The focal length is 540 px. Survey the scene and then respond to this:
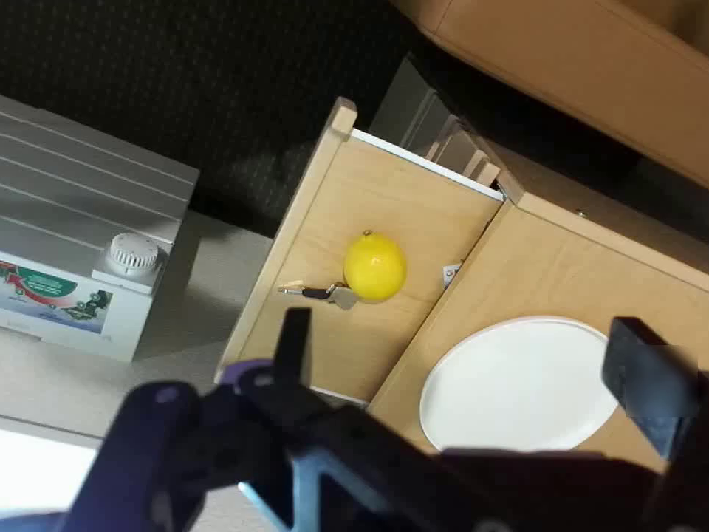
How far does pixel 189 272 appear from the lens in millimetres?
1051

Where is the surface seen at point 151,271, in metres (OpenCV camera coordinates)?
(-0.281, 0.008, 0.757)

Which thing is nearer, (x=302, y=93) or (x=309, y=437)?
(x=309, y=437)

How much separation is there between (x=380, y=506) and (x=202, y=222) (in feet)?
3.963

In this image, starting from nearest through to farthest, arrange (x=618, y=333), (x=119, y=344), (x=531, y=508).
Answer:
(x=531, y=508) → (x=618, y=333) → (x=119, y=344)

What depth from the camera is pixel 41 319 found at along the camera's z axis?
0.742 m

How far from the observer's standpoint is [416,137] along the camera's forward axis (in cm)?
86.9

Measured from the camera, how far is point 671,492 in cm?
7.7

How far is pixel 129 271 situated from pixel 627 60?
64.1 cm

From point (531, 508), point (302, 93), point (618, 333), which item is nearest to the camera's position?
point (531, 508)

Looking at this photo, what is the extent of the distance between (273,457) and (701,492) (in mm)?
79

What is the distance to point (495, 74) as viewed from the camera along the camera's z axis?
0.523 m

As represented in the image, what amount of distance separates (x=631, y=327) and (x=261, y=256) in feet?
3.641

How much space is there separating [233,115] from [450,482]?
122.6 cm

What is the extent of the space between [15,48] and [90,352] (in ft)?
2.363

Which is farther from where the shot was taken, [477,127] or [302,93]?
[302,93]

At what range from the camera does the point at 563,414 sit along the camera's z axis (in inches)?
28.79

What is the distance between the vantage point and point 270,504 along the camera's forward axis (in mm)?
109

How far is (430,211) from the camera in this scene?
23.95 inches

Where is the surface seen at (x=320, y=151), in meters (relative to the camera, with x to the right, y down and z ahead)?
(-0.035, -0.118, 0.559)

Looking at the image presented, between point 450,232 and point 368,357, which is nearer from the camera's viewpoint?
point 450,232

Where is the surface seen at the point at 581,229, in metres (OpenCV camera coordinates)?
(0.245, -0.039, 0.581)

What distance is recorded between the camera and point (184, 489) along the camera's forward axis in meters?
0.110
